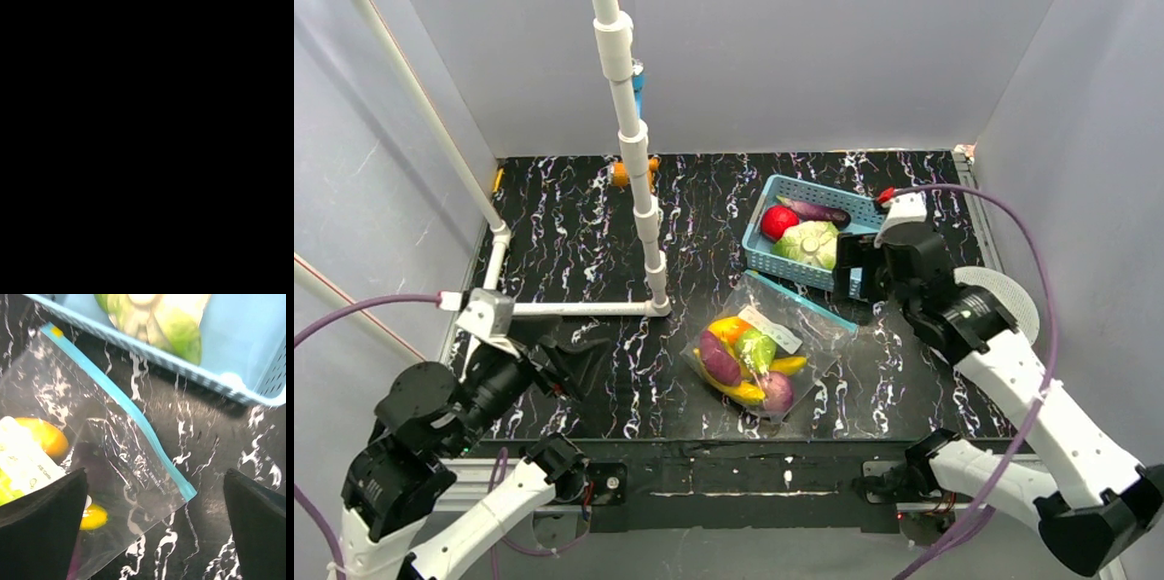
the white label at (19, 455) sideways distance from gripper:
5.2 inches left
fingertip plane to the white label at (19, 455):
2.7 inches
